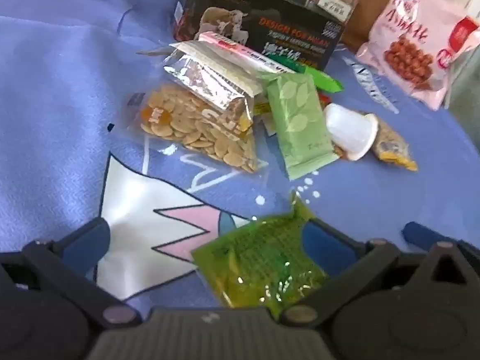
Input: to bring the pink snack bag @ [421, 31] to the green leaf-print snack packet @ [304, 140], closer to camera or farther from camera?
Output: Closer
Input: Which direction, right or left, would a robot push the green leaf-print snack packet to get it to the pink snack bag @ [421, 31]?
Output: Right
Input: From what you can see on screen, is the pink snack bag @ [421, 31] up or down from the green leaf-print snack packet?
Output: Up
